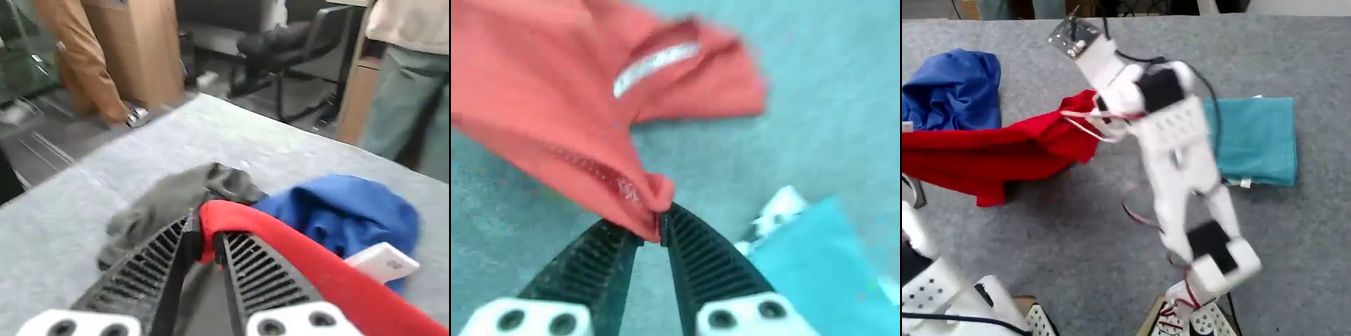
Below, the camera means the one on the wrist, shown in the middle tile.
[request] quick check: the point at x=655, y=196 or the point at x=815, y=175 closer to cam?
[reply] the point at x=655, y=196
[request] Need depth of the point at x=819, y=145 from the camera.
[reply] 12.6 in
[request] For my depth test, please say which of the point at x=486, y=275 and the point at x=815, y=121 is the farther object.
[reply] the point at x=815, y=121
